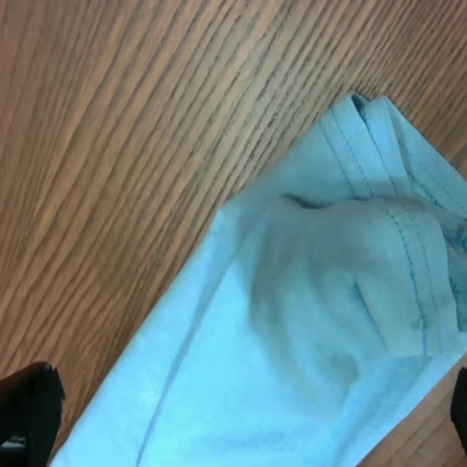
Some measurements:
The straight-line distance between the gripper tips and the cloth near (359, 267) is 77 mm.
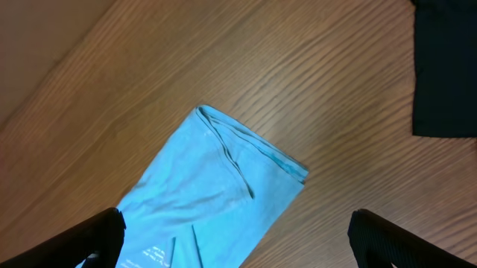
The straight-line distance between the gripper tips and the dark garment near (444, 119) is 315 mm.
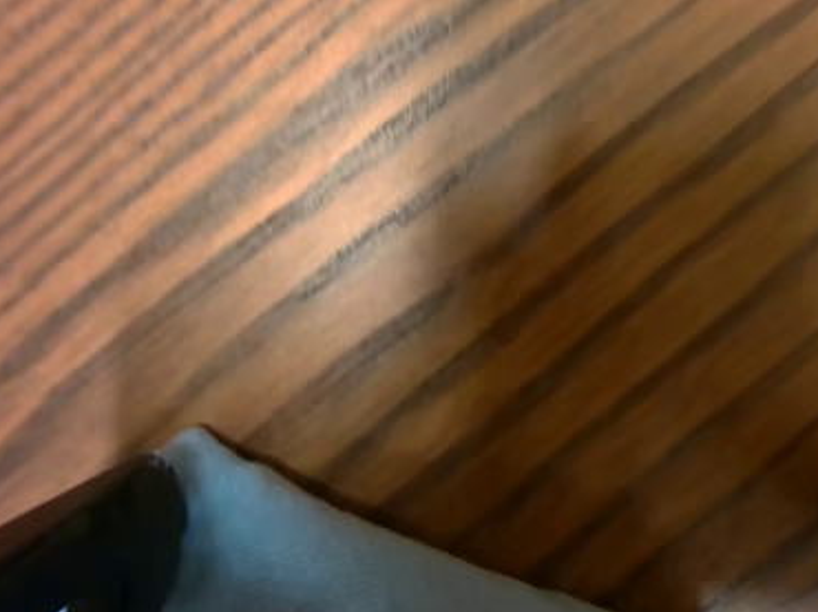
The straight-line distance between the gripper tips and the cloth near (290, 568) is 31 mm.
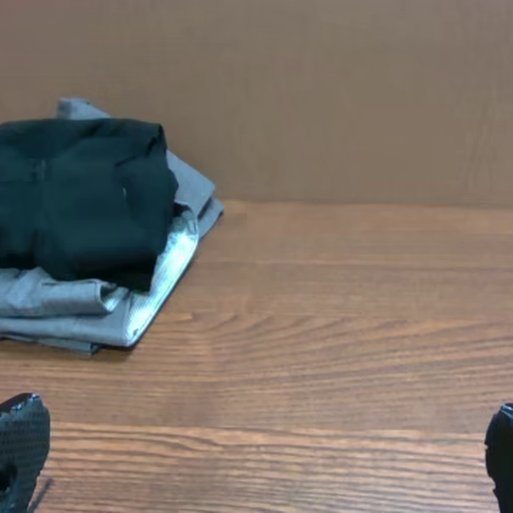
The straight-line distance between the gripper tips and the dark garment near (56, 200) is 340 mm.
